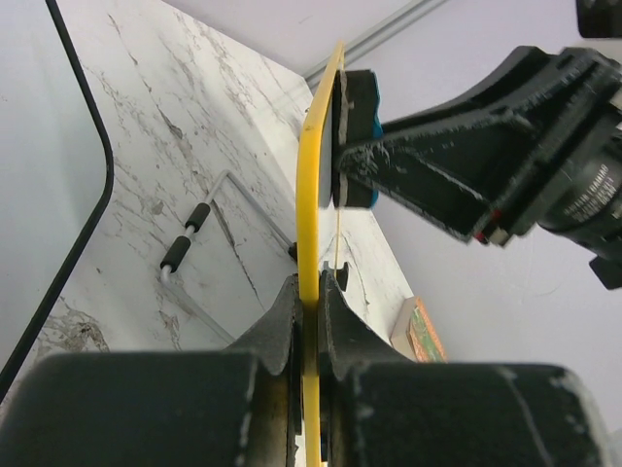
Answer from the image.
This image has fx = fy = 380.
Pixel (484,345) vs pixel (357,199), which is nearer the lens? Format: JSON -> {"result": "pixel (357,199)"}
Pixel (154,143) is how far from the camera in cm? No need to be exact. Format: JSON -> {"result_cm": 27}
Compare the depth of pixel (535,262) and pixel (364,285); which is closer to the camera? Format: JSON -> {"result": "pixel (364,285)"}
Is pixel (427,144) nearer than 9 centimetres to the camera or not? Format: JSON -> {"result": false}
